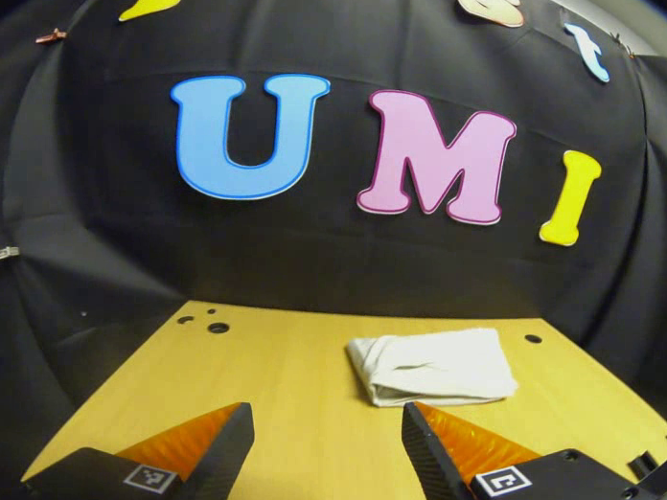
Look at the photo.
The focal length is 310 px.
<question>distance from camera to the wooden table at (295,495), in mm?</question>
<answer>249 millimetres</answer>
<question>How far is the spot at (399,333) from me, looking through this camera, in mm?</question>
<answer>717 millimetres</answer>
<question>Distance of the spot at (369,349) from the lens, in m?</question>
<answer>0.585 metres</answer>
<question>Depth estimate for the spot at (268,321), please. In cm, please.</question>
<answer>74.1 centimetres</answer>
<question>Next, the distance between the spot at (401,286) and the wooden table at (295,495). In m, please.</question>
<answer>0.595 metres</answer>
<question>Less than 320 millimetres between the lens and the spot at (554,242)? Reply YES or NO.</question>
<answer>NO</answer>
